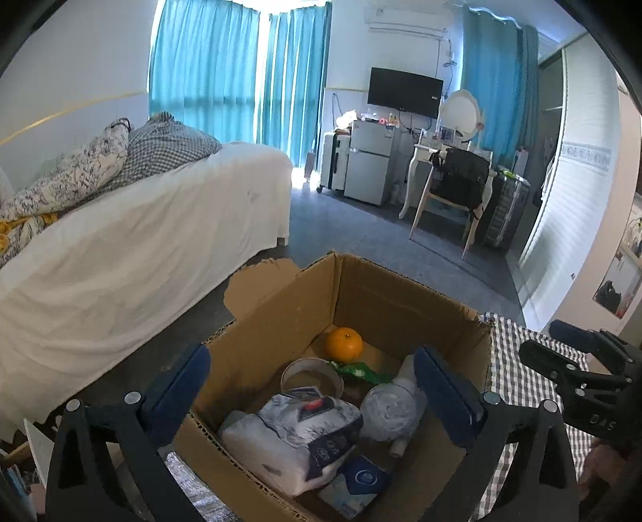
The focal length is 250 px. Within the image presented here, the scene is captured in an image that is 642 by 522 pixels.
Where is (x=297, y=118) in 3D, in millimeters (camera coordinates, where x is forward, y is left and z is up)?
(2596, 173, 1918)

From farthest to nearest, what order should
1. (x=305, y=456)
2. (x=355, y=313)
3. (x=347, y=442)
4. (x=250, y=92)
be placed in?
(x=250, y=92) → (x=355, y=313) → (x=347, y=442) → (x=305, y=456)

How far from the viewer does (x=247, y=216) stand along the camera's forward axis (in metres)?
1.101

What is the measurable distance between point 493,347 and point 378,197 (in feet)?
6.920

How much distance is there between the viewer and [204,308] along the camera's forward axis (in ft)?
3.310

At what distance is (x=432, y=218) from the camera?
219.2 cm

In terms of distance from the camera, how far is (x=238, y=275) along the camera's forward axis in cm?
24.5

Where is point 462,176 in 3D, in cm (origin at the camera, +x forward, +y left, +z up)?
(126.5, -96.3, 62.4)

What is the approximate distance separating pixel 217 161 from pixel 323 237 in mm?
927

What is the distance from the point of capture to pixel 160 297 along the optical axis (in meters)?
0.783

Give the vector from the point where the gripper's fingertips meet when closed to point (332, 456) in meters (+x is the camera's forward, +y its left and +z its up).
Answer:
(0.038, -0.018, -0.119)

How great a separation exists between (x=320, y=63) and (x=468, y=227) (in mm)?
2375

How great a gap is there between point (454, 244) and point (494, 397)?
208.6 centimetres

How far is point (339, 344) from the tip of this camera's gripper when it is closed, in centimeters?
22.3

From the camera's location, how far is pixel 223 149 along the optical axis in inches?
47.98

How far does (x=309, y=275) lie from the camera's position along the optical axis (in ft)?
1.012

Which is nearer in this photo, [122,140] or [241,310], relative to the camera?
[241,310]

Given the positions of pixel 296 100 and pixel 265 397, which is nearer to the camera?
pixel 265 397

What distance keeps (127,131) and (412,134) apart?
2358 mm

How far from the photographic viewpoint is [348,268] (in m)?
0.348

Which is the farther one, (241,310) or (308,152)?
(308,152)

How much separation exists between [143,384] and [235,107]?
9.849 feet

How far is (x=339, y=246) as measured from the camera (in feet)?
5.298

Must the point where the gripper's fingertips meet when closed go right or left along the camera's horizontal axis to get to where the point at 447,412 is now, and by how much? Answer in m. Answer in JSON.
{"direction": "right", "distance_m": 0.049}

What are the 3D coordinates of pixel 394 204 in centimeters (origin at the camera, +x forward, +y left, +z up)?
(236.0, -84.8, 71.7)

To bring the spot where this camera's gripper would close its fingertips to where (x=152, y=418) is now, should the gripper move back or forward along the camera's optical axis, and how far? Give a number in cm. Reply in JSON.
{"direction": "back", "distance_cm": 7.6}

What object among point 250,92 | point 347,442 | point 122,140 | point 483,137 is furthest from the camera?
point 250,92
